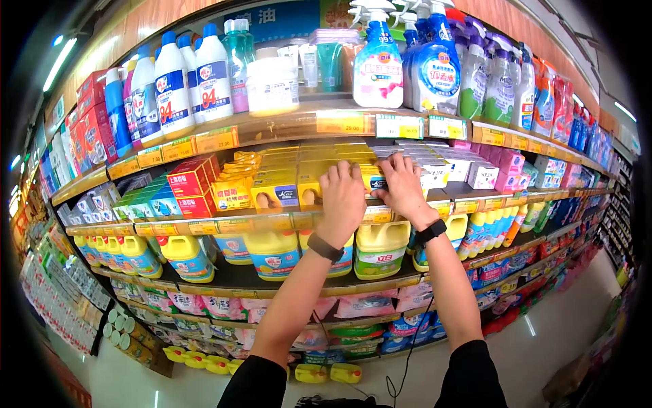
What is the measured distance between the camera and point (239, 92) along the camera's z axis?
413 mm

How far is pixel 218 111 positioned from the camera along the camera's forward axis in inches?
14.35

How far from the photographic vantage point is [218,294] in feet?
1.991

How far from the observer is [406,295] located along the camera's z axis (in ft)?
2.567

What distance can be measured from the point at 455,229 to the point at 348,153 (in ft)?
1.283

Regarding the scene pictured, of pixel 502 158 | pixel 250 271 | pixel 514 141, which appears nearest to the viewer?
pixel 514 141

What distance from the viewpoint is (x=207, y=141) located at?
317 millimetres

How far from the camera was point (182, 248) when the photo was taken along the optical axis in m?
0.498

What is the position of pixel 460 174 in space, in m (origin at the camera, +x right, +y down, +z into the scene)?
(0.379, -0.096, 0.511)

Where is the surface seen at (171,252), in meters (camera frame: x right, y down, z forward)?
(-0.485, 0.138, 0.497)

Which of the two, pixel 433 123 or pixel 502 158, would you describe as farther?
pixel 502 158

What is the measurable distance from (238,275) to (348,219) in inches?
24.47

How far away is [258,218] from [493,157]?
683 mm

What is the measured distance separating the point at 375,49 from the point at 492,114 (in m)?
0.326

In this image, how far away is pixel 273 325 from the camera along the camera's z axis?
0.285m

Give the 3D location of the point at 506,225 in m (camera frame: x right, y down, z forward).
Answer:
(0.690, 0.068, 0.592)

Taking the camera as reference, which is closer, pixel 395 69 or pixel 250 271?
pixel 395 69

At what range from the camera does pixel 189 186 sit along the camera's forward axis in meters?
0.380

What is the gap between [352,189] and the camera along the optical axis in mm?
361

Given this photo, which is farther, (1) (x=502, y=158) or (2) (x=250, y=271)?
(2) (x=250, y=271)

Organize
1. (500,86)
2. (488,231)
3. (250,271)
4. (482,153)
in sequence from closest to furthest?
(500,86) → (482,153) → (488,231) → (250,271)

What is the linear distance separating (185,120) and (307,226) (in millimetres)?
349

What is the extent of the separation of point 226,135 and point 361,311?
0.777m
